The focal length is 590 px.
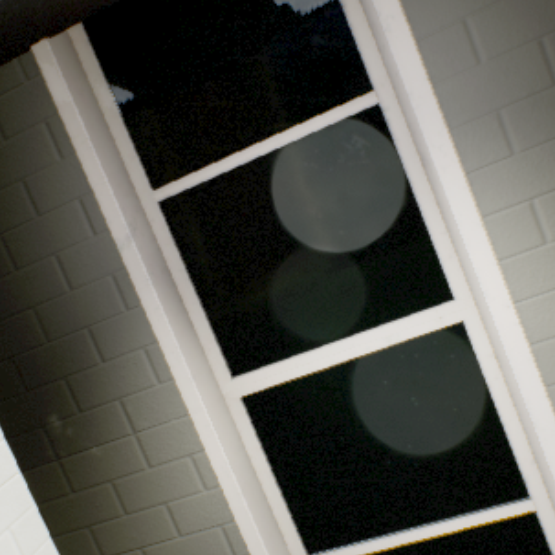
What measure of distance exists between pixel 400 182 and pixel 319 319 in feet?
2.13

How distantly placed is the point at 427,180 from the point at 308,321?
2.45 feet

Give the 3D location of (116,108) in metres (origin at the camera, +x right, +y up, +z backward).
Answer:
(-0.68, 0.71, -2.47)

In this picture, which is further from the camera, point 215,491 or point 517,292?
point 215,491

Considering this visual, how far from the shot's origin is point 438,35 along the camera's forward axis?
2059 millimetres

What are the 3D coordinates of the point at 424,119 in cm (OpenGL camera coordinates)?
(52, 55, -209)

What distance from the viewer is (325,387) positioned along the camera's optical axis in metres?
2.51

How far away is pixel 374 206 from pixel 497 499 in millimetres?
1329

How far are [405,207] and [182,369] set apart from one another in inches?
43.8

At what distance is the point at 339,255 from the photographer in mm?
2419

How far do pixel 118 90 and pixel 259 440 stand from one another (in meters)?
1.63

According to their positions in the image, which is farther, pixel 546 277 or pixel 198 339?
pixel 198 339

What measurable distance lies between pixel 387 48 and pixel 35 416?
210cm

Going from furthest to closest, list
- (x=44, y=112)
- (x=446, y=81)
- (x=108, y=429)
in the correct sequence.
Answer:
(x=108, y=429), (x=44, y=112), (x=446, y=81)

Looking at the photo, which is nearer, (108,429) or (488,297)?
(488,297)

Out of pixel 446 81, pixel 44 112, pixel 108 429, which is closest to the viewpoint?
pixel 446 81

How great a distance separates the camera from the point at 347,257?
2415 millimetres

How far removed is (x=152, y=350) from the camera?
243 centimetres

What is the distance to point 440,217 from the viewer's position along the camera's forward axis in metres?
2.30

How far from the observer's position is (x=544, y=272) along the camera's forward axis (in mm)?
2111

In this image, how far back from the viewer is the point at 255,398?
2577 millimetres

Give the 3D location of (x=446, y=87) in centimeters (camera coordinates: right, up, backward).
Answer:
(59, 67, -208)

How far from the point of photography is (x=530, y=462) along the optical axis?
7.81ft
